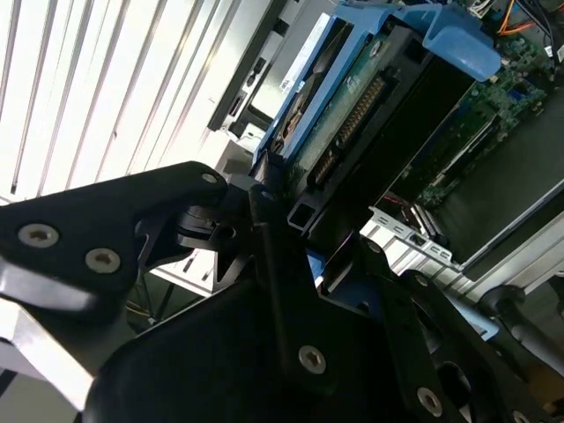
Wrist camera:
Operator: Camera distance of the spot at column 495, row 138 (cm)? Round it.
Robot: Depth: 49 cm.
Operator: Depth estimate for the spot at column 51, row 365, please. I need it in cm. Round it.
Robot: 6 cm.
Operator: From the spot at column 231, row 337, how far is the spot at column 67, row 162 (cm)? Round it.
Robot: It comes to 60 cm.
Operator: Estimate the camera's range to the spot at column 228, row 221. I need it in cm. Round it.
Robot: Its depth is about 11 cm.
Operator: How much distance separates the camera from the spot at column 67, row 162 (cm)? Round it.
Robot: Looks like 56 cm.
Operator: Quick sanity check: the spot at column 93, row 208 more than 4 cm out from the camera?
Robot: Yes.
